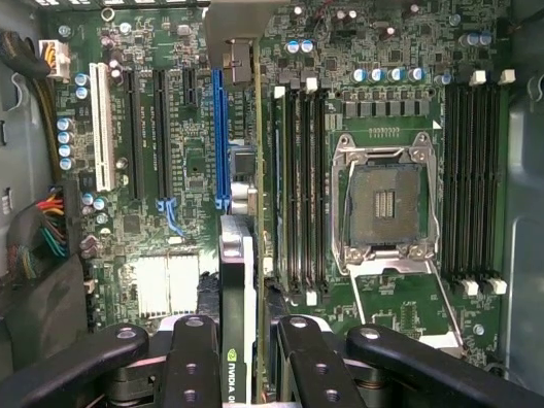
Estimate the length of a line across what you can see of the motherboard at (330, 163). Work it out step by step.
Real size ~ 31.6 cm
Edges: (61, 156), (503, 168)
Size in the image = sqrt((503 - 61)**2 + (168 - 156)**2) = 442 px
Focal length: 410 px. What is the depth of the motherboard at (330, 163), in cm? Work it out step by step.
Distance = focal length * real size / size in the image = 410 * 31.6 / 442 = 29.3 cm
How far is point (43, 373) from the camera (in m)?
0.082
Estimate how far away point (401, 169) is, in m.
0.289
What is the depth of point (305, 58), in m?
0.281
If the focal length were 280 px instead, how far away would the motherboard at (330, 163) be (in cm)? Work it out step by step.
Distance = focal length * real size / size in the image = 280 * 31.6 / 442 = 20.0 cm
